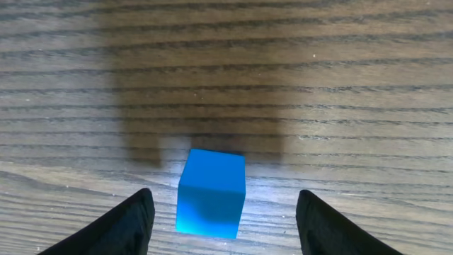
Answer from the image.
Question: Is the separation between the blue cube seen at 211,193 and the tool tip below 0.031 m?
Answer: Yes

